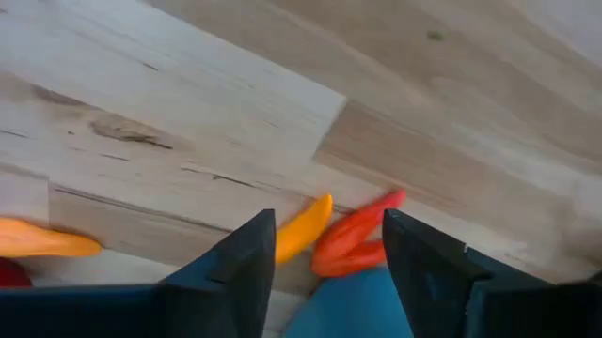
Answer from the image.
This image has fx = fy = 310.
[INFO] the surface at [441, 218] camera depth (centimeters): 16
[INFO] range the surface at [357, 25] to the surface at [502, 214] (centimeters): 12
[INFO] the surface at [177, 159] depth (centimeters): 13
